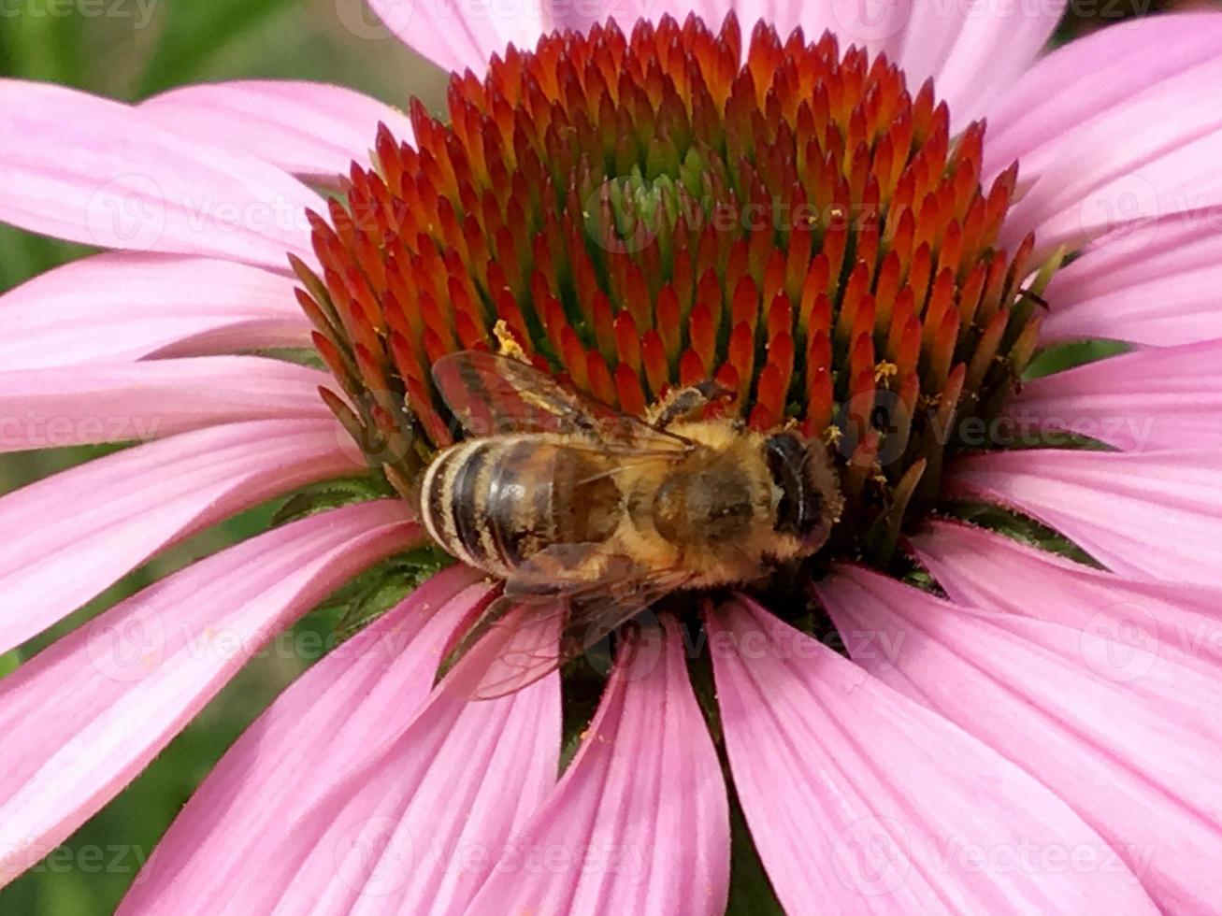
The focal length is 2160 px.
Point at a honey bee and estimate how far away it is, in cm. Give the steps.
Location: (610, 498)
Edge pixels: (423, 484), (834, 517)
Size in the image = sqrt((834 - 423)^2 + (517 - 484)^2) = 412 px
Real size: about 1.3 cm
Depth = focal length * real size / size in the image = 2160 * 1.3 / 412 = 6.8 cm
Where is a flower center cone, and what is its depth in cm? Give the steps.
Location: (685, 253)
Edge pixels: (313, 222), (1034, 295)
Size in the image = sqrt((1034 - 313)^2 + (295 - 222)^2) = 725 px
Real size: about 2.4 cm
Depth = focal length * real size / size in the image = 2160 * 2.4 / 725 = 7.2 cm
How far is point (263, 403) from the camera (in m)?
0.075
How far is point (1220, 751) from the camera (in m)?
0.058
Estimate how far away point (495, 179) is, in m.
0.074
